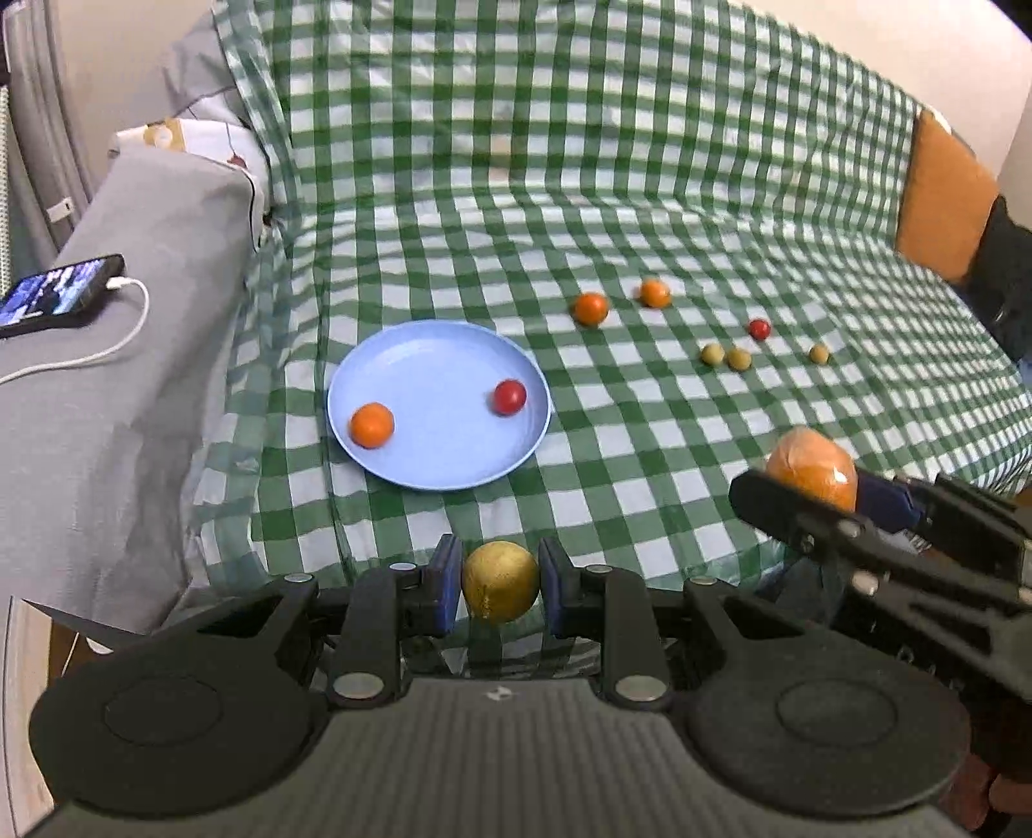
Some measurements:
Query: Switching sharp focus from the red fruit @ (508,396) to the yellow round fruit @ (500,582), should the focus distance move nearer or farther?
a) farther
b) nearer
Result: b) nearer
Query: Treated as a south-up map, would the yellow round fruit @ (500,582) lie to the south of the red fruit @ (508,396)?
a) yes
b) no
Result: b) no
